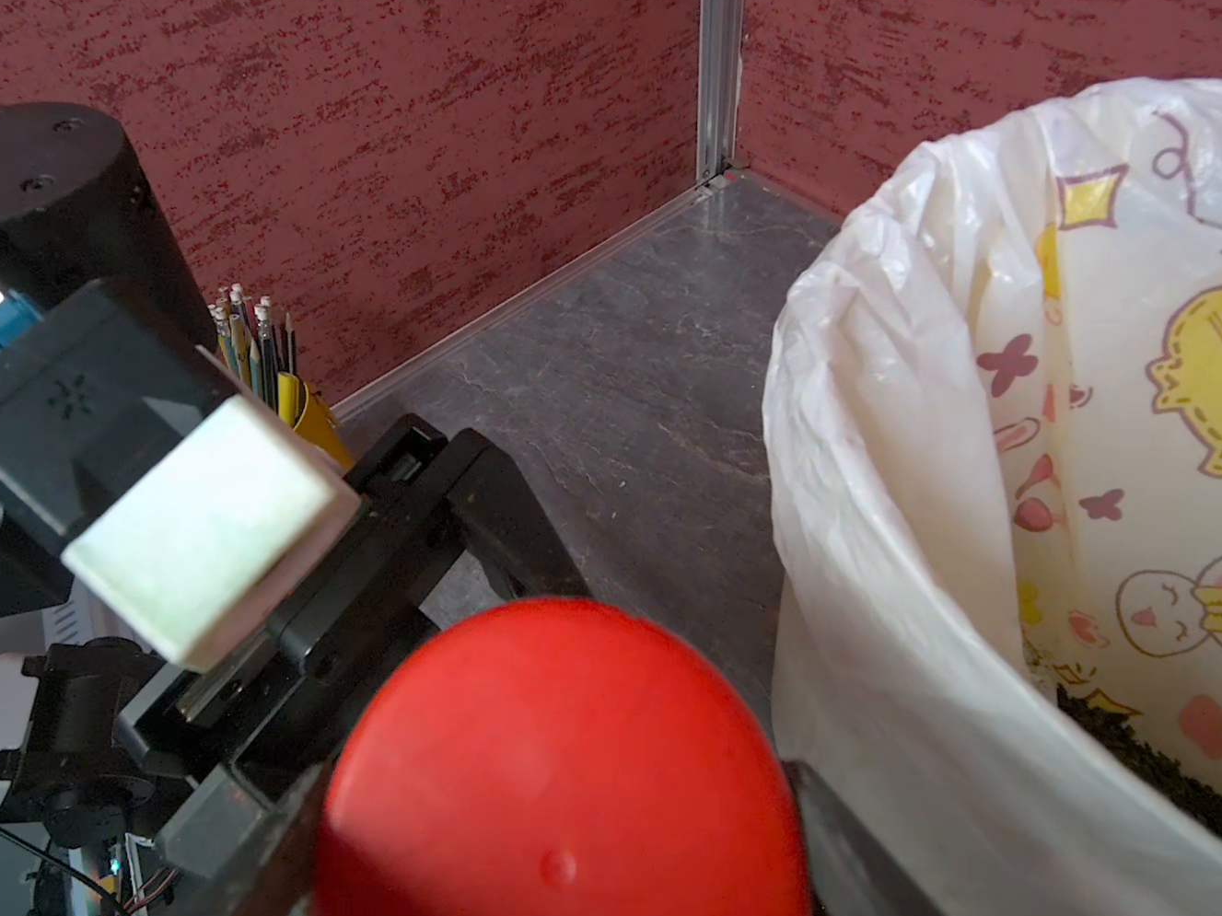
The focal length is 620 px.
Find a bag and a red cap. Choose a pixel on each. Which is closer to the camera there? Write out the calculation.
Bag: pixel (1103, 399), depth ~ 24.8 cm
Red cap: pixel (563, 854), depth ~ 7.4 cm
Depths: 7.4 < 24.8
Answer: red cap
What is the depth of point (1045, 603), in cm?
32.8
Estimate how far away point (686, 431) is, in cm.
54.3
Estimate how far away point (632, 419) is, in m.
0.560
